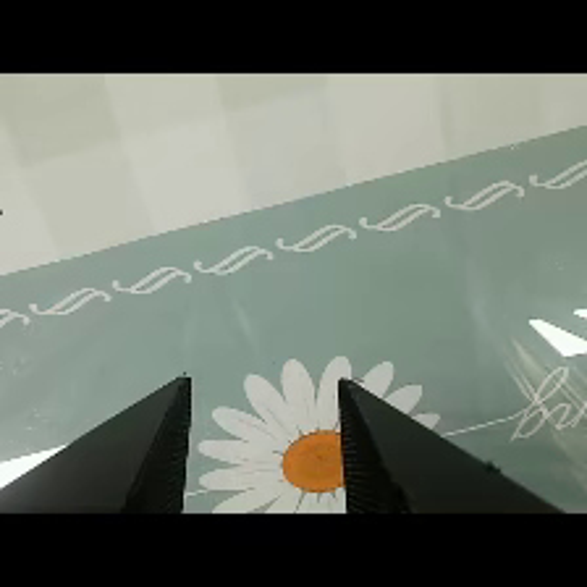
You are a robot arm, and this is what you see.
Seen from the camera, point (386, 370) lies at a depth of 283 millimetres.
Relative to the camera, point (535, 176) sits at a depth of 250 millimetres.
From the viewpoint of this photo, point (148, 378) is 275 millimetres away.
Along the camera's viewing axis, point (417, 145) is 241 millimetres out.
Looking through the camera, point (376, 318) is about 271 millimetres away.
Point (535, 176) and point (17, 357) are 226 millimetres apart.
